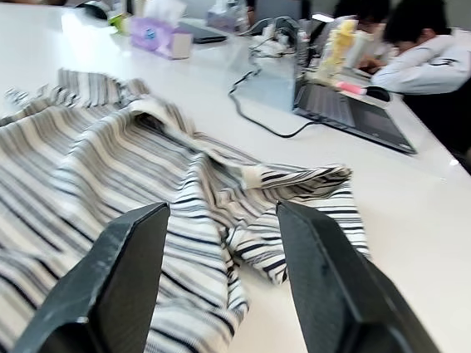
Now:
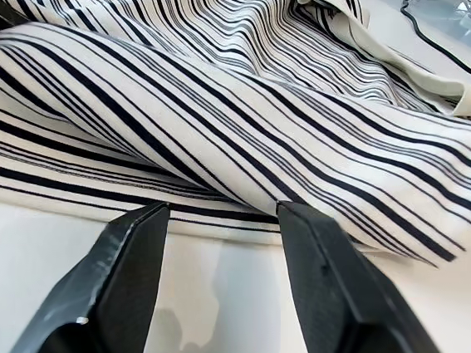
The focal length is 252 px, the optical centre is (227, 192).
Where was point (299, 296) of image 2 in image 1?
on the gripper
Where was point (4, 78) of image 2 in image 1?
out of view
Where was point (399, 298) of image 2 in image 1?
on the gripper
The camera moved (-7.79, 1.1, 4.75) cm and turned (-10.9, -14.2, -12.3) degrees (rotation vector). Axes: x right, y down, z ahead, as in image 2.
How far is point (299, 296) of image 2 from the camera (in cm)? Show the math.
Match in image 1: it moves with the camera, so can't triangulate
Depth ≈ 7.7 cm
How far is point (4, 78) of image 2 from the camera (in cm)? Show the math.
Match in image 1: out of view, so can't triangulate
Depth ≈ 10.3 cm
